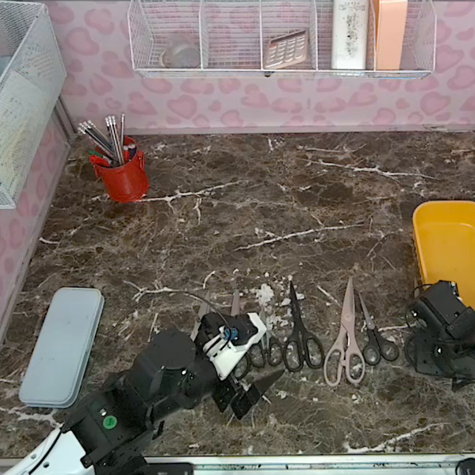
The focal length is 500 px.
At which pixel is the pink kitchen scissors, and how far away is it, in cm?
(345, 355), 87.4 cm
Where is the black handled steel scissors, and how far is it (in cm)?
(237, 317), 77.5 cm
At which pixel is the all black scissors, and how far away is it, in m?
(303, 347), 0.892 m
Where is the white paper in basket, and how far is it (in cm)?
(11, 112), 86.6 cm
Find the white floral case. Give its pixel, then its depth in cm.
(350, 13), 93.9 cm
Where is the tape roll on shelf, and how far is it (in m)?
(186, 55), 0.975 m
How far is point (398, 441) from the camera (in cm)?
79.6
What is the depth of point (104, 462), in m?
0.564
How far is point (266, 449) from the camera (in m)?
0.789
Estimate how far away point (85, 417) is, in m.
0.581
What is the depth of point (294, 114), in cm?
124.1
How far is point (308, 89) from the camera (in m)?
1.186
